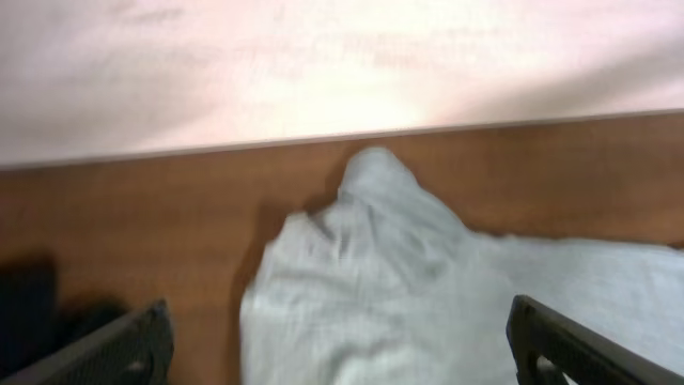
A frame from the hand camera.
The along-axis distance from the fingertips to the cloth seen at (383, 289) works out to 18.1 cm.
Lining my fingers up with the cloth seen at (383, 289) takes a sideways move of 3.8 cm to the right.
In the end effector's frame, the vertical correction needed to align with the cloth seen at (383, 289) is 15.1 cm down.
